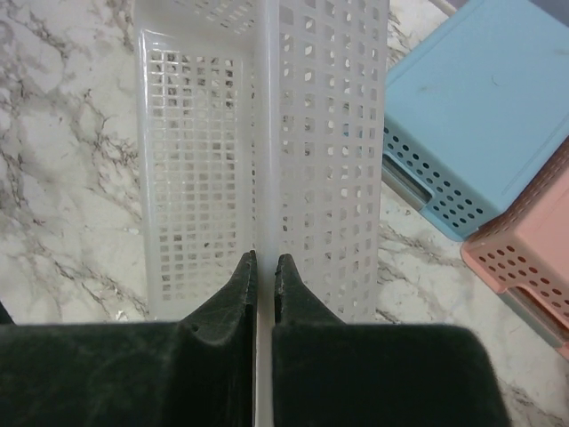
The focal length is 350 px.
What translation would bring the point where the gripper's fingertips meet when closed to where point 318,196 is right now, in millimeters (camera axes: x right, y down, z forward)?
(21, -29, 19)

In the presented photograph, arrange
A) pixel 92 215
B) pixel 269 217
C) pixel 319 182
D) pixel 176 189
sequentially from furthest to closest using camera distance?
pixel 92 215 > pixel 176 189 > pixel 319 182 > pixel 269 217

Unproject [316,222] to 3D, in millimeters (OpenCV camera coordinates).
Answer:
(14, 3, 168)

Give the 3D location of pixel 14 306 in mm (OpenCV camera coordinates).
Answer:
(-297, 98, 375)

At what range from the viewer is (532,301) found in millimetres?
383

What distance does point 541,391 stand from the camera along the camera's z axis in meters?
0.37

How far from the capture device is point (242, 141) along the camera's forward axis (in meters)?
0.31

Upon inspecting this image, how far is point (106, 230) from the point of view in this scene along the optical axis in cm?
40.4

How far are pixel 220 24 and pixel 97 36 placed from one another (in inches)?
13.39

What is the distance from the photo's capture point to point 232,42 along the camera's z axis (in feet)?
0.89

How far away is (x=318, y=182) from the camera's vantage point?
16.7cm

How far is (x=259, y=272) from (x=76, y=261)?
346mm

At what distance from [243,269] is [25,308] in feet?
1.24

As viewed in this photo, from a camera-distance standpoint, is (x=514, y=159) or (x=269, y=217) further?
(x=514, y=159)

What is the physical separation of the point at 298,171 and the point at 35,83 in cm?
48.4

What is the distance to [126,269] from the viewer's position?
392mm

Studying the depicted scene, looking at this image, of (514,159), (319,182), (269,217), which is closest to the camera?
(269,217)

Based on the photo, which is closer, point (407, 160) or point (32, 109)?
point (407, 160)

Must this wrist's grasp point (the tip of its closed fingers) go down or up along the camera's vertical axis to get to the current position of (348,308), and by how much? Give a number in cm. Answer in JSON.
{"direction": "down", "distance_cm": 3.1}

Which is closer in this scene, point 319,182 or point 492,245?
point 319,182

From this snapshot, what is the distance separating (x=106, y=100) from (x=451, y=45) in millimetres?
437

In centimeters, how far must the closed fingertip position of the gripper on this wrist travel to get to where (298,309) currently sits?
6.4

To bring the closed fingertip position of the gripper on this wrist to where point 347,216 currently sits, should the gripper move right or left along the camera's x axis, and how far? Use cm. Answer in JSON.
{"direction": "right", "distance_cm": 3.8}

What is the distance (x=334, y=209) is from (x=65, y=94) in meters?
0.45

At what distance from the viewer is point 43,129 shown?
439 millimetres

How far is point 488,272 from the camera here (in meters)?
0.40

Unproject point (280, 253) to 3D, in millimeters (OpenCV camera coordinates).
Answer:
(-3, 16, 147)
